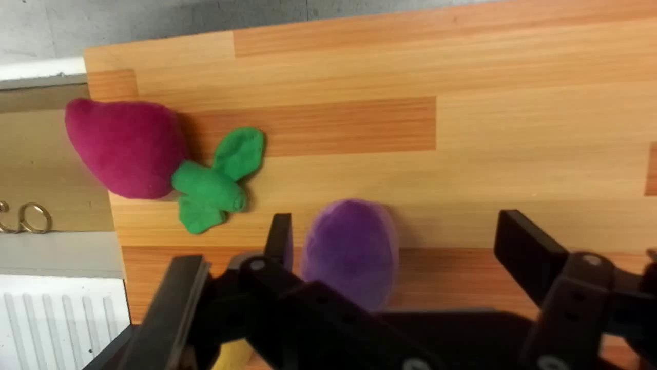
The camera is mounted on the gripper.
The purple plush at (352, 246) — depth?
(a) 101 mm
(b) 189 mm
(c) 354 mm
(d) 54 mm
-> b
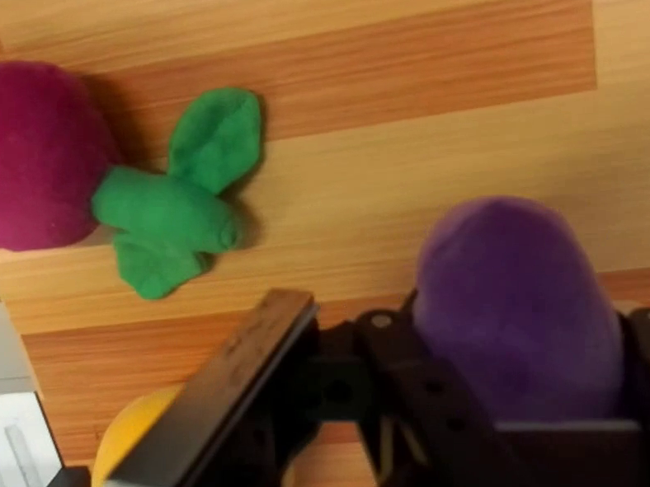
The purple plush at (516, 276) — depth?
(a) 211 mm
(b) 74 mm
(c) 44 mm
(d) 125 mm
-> d
